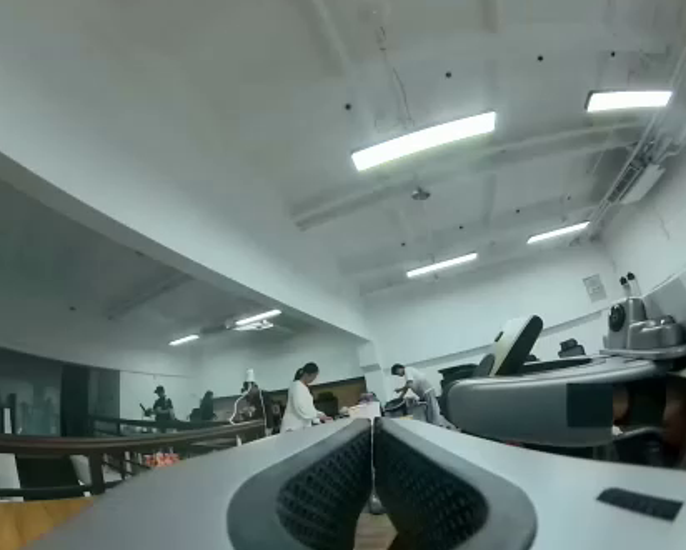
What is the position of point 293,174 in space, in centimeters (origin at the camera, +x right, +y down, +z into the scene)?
(-65.5, -132.0, 322.3)

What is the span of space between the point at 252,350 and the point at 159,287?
2.733 m

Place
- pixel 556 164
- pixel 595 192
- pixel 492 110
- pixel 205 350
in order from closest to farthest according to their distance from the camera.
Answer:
pixel 492 110 → pixel 556 164 → pixel 595 192 → pixel 205 350

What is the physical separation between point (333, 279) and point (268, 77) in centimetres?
325.5

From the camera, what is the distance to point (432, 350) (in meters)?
5.142

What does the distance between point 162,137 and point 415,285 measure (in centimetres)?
523.6

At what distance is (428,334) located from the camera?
17.315 feet

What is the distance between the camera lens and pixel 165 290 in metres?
4.827

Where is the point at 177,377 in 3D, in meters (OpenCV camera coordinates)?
(-4.779, 2.790, 6.263)

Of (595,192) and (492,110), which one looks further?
(595,192)

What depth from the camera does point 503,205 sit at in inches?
159.36

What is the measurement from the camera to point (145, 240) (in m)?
1.596

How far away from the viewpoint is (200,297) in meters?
5.422

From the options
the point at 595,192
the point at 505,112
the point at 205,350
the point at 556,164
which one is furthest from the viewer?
the point at 205,350

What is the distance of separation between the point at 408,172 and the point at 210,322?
19.059ft

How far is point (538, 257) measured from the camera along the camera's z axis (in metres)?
4.916

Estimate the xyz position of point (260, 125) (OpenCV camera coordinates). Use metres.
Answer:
(-0.927, -1.638, 2.565)

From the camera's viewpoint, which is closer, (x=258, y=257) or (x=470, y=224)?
(x=258, y=257)

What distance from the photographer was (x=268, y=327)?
596.7 cm

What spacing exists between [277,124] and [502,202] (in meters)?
3.835

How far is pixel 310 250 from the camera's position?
405.9 centimetres

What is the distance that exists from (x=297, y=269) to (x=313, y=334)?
9.678 ft

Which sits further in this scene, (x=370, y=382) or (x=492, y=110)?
(x=370, y=382)
